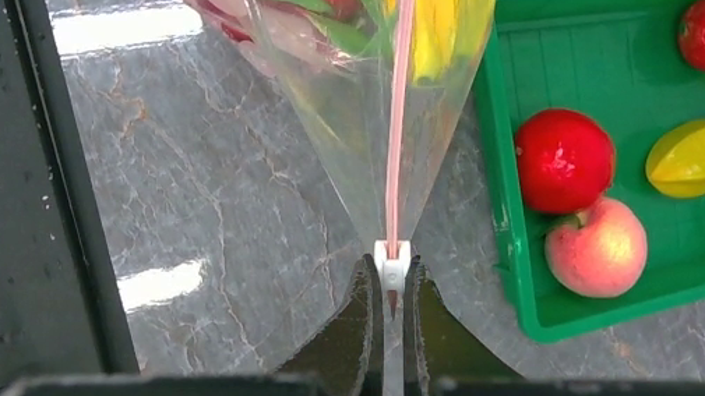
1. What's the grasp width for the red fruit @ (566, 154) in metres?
0.067 meters
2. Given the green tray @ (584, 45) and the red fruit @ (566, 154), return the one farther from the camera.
The green tray
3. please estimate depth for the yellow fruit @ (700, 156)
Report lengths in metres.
0.419 meters
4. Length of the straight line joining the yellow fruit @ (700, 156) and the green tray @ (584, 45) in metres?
0.126 meters
